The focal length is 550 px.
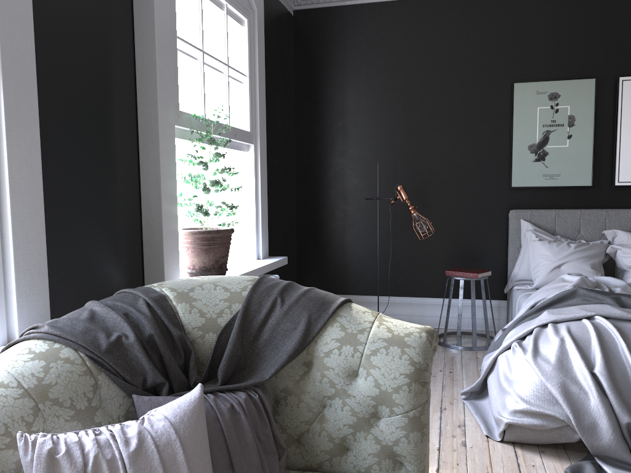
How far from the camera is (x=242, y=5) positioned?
171 inches

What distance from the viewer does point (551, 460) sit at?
3.01 m

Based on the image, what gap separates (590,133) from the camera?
5429 mm

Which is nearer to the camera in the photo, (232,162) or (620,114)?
(232,162)

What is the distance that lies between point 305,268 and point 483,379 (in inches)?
117

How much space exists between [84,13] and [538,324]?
316 centimetres

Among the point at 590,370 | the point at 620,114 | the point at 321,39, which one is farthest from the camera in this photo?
the point at 321,39

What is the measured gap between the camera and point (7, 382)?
4.97 feet

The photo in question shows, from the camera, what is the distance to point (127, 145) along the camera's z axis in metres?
3.04

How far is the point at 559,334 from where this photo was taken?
3.33 m

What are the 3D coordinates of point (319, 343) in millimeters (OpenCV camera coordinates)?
(15, 370, 2105)

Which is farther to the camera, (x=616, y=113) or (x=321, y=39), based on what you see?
(x=321, y=39)

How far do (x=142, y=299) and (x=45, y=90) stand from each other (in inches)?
44.3

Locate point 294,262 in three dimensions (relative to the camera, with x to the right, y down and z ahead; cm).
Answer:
(-24, 17, 625)

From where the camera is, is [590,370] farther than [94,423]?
Yes

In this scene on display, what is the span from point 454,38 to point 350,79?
3.79 feet

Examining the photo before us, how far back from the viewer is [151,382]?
5.90ft

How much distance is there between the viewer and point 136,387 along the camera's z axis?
1.77 m

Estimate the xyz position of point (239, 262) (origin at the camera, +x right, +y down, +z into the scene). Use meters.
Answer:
(-0.64, 0.12, 4.62)

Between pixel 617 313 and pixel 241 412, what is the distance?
8.58 feet

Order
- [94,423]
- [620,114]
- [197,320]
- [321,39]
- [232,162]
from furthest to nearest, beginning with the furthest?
[321,39]
[620,114]
[232,162]
[197,320]
[94,423]

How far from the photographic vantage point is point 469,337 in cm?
560

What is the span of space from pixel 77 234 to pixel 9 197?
23.5 inches
